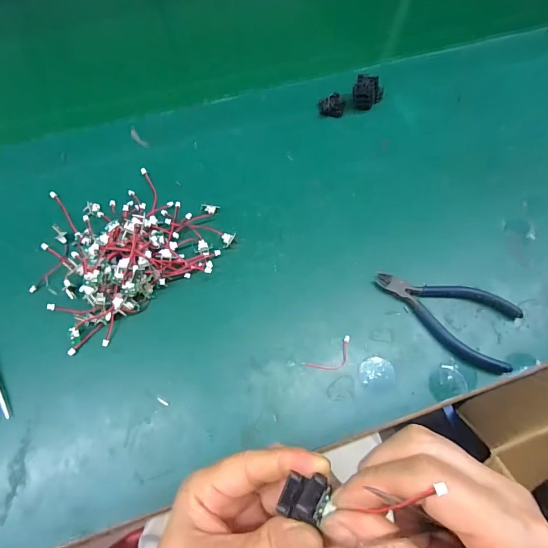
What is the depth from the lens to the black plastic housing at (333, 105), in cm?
37.8
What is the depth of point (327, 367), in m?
0.281
